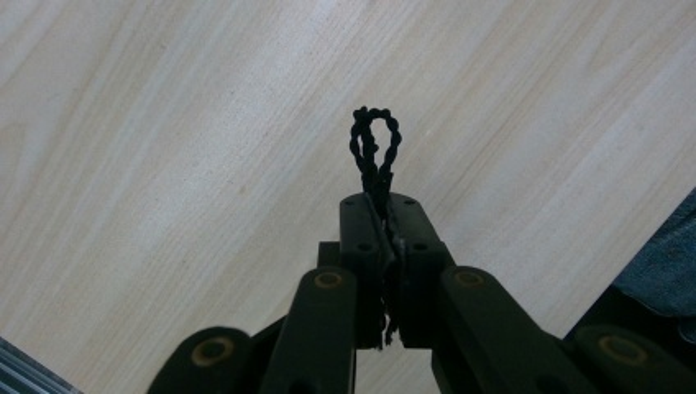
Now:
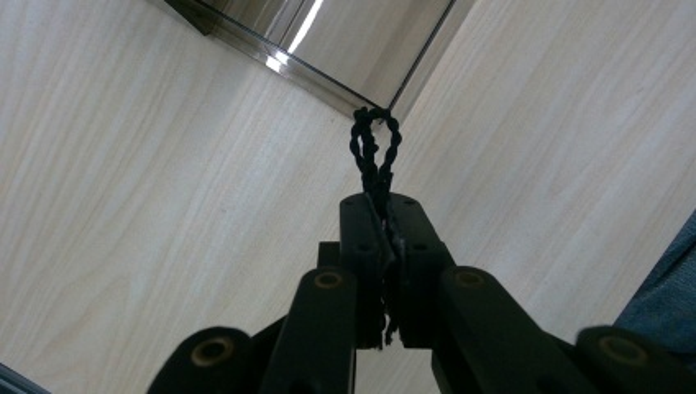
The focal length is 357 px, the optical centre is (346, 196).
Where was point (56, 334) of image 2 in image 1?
out of view
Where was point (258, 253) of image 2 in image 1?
[199, 116]
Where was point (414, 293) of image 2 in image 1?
on the gripper
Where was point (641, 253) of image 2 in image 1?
[685, 166]
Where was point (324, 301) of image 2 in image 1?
on the gripper
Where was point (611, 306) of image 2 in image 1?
[640, 229]
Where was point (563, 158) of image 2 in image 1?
[605, 32]
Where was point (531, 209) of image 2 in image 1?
[556, 94]
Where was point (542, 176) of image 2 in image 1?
[576, 52]
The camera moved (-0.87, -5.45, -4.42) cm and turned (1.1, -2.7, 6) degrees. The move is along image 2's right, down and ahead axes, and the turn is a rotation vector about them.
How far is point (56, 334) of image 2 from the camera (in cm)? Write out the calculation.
In image 1: out of view, so can't triangulate
Estimated depth ≈ 20.0 cm
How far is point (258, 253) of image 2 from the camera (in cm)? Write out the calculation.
In image 1: (199, 116)
Lens distortion: small
Without the rotation = (199, 116) rotated by (-1.1, 2.7, -6) degrees = (212, 139)
Shift in y = 139 - 253 = -114 px
Pixels from centre = 139 - 196 = -57 px
Depth = (focal length × move down - pixels from centre × move ahead) / shift = (357 × (-5.45) - (-57) × (-4.42)) / (-114) = (-1945.65 - 251.94) / (-114) = -2197.59 / (-114) = 19.3 cm
